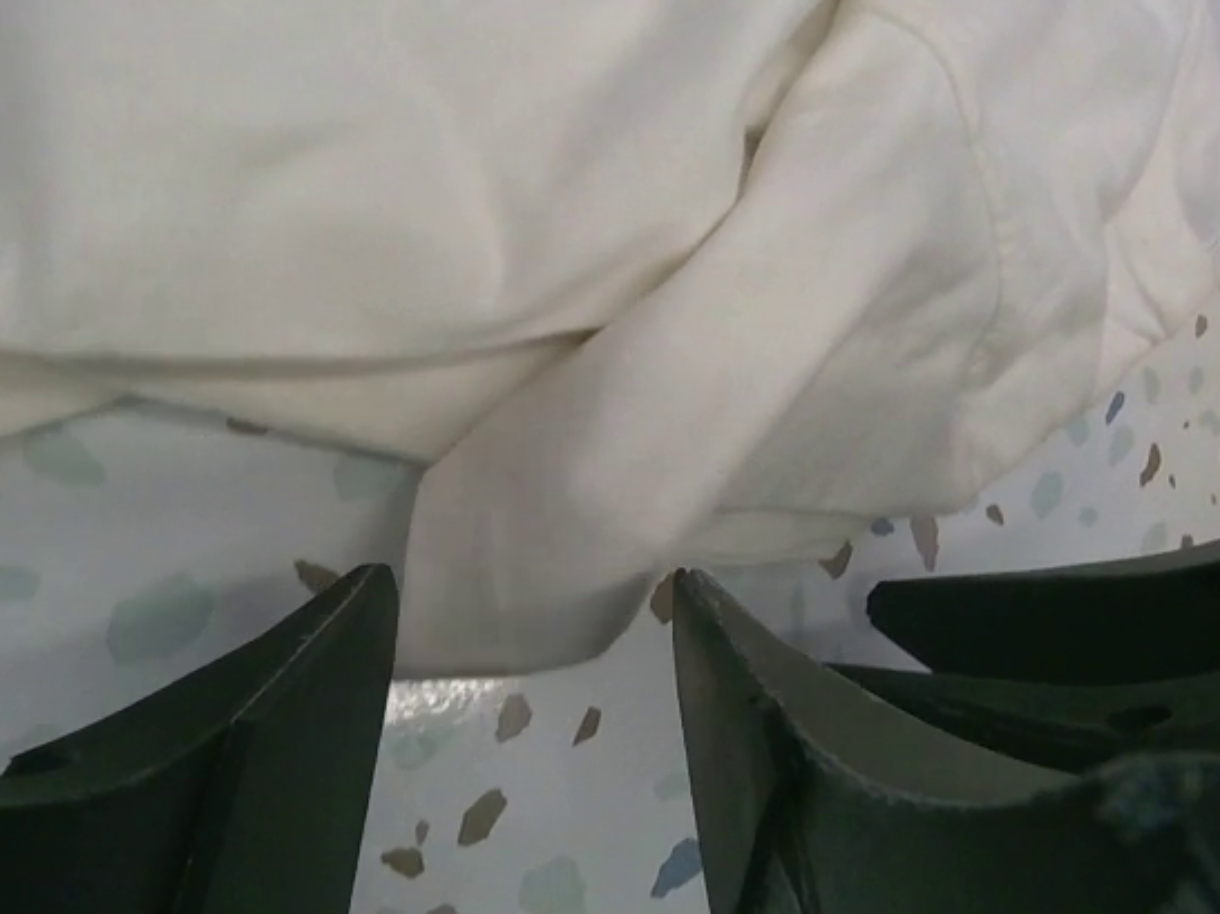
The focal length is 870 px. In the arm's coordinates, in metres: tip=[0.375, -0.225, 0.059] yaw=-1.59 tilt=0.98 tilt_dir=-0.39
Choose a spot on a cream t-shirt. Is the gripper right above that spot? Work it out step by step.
Cream t-shirt: at (523, 170)
Where the gripper would land: (510, 584)
Gap right in the image ≈ 0.002 m
Gap up in the image ≈ 0.074 m
Image right, in the arm's axes = (cos(yaw), sin(yaw)) = (cos(-1.59), sin(-1.59)) = (-0.019, -1.000)
Image up, in the arm's axes = (-sin(yaw), cos(yaw)) = (1.000, -0.019)
Move = gap right * image right + gap up * image up = 0.002 * (-0.019, -1.000) + 0.074 * (1.000, -0.019) = (0.074, -0.003) m
Target = tip + move = (0.375, -0.225) + (0.074, -0.003) = (0.449, -0.228) m
Length of the move = sqrt(0.074^2 + (-0.003)^2) = 0.074 m
Lined up (within 0.02 m)? 0.074 >= 0.02, so no
